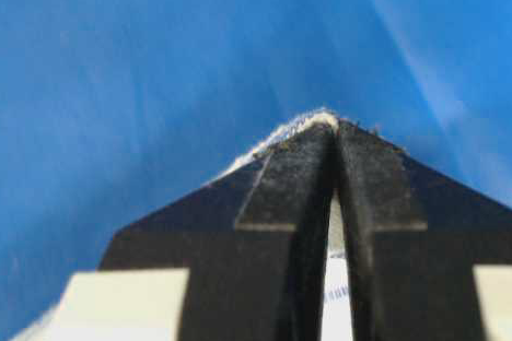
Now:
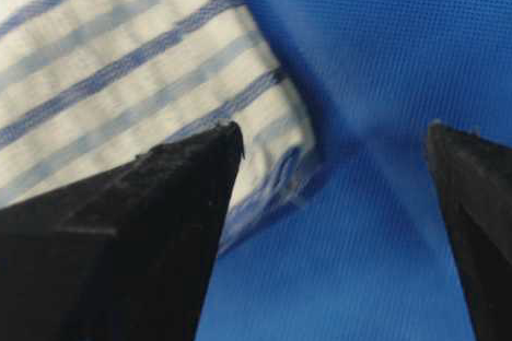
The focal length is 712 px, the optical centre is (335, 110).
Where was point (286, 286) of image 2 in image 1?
out of view
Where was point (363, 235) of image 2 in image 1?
out of view
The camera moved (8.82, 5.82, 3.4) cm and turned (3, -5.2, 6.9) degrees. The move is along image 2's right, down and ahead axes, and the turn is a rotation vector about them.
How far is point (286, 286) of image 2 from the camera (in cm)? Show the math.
Match in image 1: out of view, so can't triangulate
Depth by eye ≈ 19.4 cm
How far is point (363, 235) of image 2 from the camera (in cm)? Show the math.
Match in image 1: out of view, so can't triangulate
Depth by eye ≈ 19.6 cm
